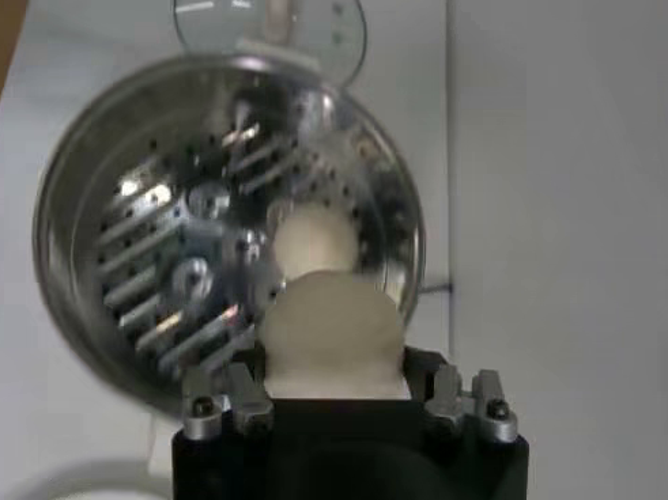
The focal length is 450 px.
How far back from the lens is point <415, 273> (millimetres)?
370 millimeters from the camera.
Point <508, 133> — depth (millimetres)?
Depth: 560 millimeters.
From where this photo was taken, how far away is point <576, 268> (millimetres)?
419 millimeters.
